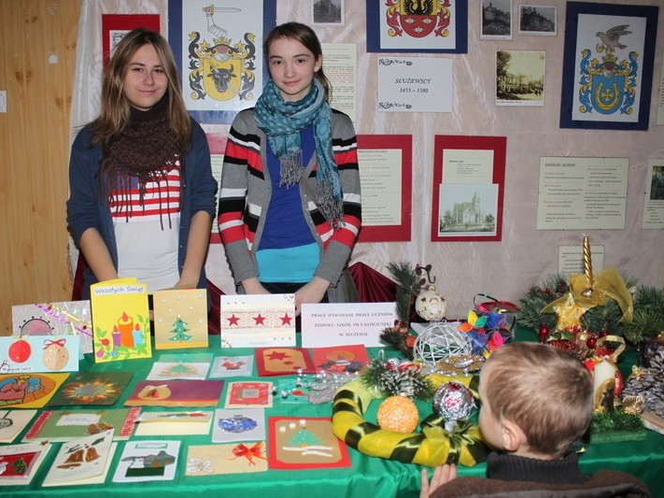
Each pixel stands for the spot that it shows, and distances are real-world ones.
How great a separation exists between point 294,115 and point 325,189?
0.32 meters

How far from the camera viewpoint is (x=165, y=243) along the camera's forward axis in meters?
2.20

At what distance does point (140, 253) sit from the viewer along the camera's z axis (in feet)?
7.13

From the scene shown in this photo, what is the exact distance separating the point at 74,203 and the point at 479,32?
7.44ft

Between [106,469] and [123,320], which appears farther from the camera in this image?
[123,320]

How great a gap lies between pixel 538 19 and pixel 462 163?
89 centimetres

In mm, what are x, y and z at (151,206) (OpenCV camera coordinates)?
(-716, -167, 2177)

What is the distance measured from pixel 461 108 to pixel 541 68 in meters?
0.51

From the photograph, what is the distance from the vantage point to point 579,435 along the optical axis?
3.46 ft

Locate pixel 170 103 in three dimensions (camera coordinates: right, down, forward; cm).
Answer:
(-65, -59, 221)

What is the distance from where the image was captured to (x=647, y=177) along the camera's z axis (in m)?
3.34

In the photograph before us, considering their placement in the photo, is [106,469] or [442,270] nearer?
[106,469]

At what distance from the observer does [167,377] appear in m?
1.57

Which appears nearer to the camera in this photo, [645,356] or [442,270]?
[645,356]

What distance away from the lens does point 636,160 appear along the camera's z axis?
3308mm

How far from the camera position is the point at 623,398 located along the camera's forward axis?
1433 mm

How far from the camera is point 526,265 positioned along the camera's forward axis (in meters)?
3.31

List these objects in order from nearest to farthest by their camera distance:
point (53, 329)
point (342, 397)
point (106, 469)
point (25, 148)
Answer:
point (106, 469) → point (342, 397) → point (53, 329) → point (25, 148)

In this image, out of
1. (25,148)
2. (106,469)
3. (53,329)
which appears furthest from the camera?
(25,148)

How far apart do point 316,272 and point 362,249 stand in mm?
965

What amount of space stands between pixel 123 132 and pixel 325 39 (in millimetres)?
1305

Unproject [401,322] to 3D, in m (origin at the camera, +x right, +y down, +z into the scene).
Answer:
(0.22, 0.24, 1.79)

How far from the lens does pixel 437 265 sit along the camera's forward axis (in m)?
3.21
